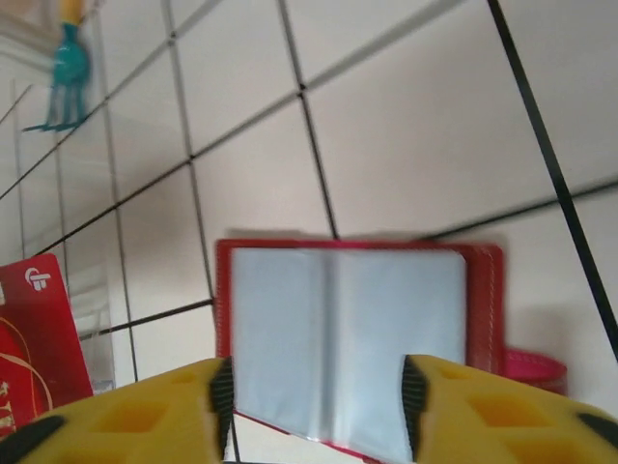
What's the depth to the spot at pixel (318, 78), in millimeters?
209 mm or so.
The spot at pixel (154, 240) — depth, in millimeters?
The spot at pixel (154, 240) sits about 288 mm away.
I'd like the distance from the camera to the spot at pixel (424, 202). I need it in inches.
I'd estimate 6.8 in.
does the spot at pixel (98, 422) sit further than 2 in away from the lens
Yes
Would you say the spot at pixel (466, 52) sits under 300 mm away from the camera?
Yes
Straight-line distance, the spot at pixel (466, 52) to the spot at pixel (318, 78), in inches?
They're about 3.1 in apart.
